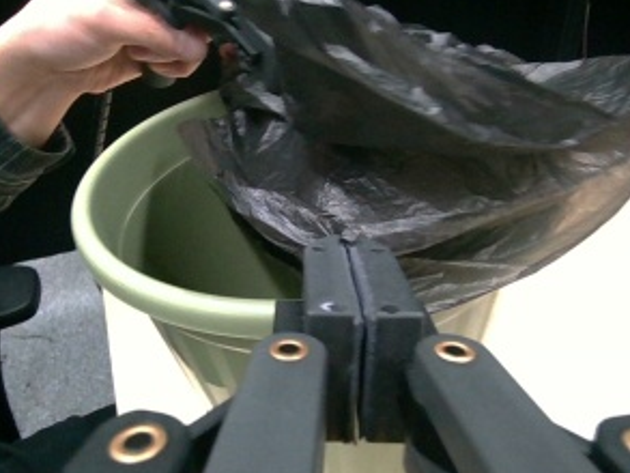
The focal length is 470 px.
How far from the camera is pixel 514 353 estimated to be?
13.97 inches

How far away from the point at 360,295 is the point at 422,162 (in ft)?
0.35

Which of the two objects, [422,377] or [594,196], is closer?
[422,377]

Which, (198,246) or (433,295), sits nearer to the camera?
(433,295)

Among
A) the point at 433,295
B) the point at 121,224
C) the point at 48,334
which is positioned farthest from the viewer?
the point at 48,334

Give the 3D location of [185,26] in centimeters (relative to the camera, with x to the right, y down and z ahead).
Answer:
(-6.7, -10.9, 24.0)

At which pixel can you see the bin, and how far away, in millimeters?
[164,261], 266 millimeters

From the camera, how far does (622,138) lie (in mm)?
173

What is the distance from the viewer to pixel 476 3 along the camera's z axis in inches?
53.46

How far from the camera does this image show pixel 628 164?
173 mm

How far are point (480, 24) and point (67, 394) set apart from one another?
155.3 cm

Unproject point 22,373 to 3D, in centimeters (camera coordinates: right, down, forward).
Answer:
(-80.1, 37.4, 123.9)

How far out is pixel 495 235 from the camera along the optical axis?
17.0 cm

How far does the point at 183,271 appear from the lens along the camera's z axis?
279mm

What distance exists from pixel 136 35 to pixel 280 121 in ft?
0.34

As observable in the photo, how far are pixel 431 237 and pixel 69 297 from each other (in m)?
1.55

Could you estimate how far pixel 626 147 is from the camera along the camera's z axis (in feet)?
0.57

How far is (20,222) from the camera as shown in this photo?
129.0 centimetres
